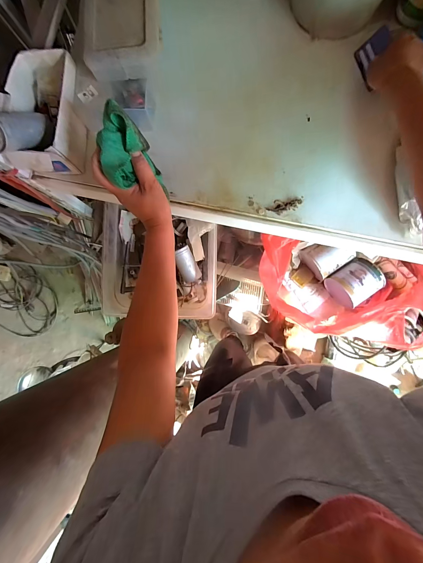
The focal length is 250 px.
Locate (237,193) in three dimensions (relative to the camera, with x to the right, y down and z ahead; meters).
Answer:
(0.046, -0.156, 0.443)

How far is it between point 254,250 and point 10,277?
1.537m

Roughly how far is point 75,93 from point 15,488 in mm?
567

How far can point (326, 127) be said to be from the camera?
0.442 meters

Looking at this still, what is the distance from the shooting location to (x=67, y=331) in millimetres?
1489

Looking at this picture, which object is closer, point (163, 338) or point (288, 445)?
point (288, 445)

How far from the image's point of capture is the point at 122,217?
2.050ft

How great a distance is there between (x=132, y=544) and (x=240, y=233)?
0.607 m

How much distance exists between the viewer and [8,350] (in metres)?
1.471

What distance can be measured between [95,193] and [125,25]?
0.282m

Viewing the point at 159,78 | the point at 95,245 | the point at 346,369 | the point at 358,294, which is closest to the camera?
the point at 159,78

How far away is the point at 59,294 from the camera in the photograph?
1.492 meters

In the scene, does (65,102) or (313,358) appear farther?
(313,358)

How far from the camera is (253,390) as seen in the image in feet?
1.018

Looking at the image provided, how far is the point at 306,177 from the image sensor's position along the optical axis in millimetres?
441

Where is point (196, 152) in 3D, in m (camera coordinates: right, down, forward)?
(-0.028, -0.233, 0.449)

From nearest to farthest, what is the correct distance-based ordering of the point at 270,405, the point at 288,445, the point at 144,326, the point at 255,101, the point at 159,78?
the point at 288,445 < the point at 270,405 < the point at 144,326 < the point at 159,78 < the point at 255,101

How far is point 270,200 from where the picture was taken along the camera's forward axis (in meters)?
0.439

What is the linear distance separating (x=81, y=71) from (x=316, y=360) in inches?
57.00

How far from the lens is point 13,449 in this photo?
321 mm

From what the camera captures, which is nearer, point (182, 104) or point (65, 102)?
point (65, 102)

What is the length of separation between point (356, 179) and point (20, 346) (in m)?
1.787

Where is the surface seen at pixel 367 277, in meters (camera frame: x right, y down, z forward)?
(0.352, -0.010, 0.577)
